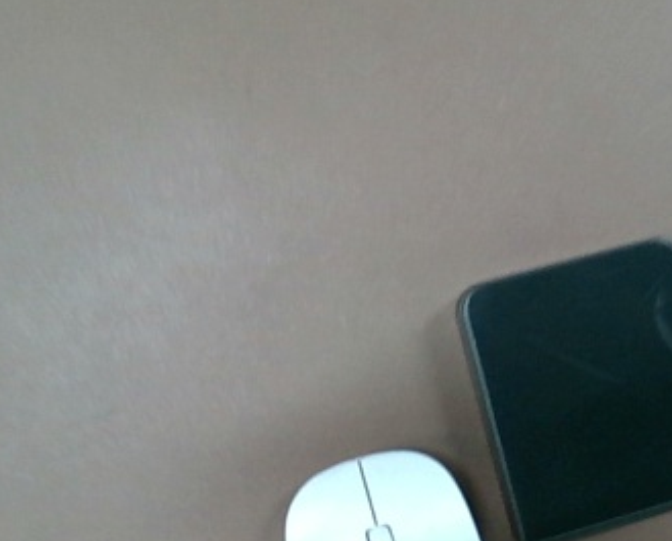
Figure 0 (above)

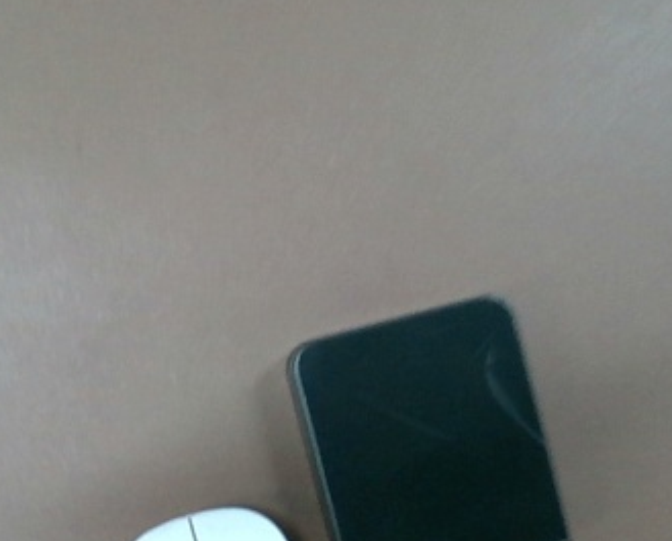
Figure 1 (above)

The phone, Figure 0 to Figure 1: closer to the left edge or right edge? left edge
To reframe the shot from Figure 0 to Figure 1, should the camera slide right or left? right
